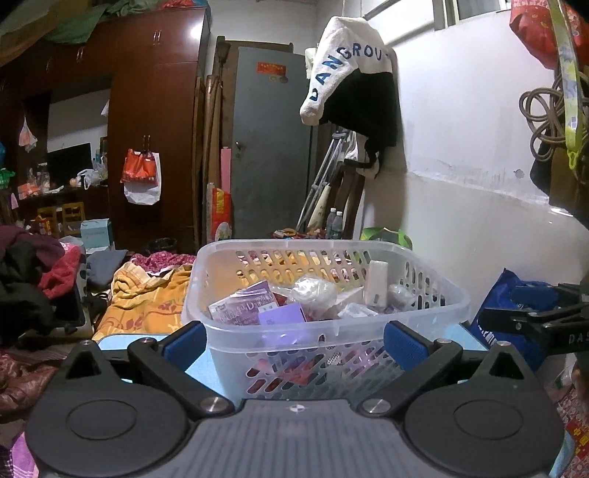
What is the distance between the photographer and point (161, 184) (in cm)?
199.4

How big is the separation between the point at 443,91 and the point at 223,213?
6.823 feet

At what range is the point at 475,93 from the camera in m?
0.663

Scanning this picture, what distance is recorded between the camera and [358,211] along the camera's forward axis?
1651 millimetres

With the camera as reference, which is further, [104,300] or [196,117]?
[196,117]

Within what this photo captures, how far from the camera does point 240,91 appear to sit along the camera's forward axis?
84.34 inches

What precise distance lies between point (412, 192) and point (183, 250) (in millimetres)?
1924

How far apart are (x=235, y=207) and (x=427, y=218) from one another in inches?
76.41

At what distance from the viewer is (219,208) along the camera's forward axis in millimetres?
2422

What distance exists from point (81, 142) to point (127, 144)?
0.907 metres

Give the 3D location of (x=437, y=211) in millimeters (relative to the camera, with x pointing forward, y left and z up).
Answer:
(967, -569, 197)

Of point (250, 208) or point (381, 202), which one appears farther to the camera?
point (250, 208)

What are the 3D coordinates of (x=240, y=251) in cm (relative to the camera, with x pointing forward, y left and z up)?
(35.3, 6.9, 1.2)

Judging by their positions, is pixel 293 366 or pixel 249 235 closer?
pixel 293 366

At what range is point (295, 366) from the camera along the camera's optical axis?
228mm

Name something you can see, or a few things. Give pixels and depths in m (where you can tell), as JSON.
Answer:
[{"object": "white crumpled bag", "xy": [313, 291], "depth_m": 0.269}, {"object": "white tube", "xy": [377, 283], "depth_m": 0.300}, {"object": "white wall", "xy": [479, 184], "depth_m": 0.742}, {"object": "dark wardrobe", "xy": [155, 121], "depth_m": 1.816}, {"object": "orange blanket", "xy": [147, 298], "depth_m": 0.893}, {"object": "clear plastic basket", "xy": [434, 294]}]

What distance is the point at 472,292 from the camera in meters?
0.804

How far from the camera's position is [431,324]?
0.745 feet
